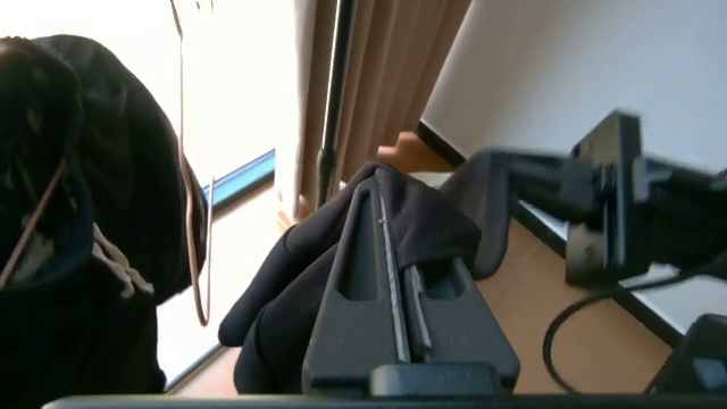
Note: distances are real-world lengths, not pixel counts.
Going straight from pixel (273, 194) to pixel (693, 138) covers one hundred forty-nine centimetres.
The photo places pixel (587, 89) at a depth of one hundred twenty-one centimetres.
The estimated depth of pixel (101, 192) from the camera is thirty-nine centimetres.
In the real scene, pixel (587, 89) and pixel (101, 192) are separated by one hundred thirty-seven centimetres, point to point.
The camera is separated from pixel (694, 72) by ninety-eight centimetres.
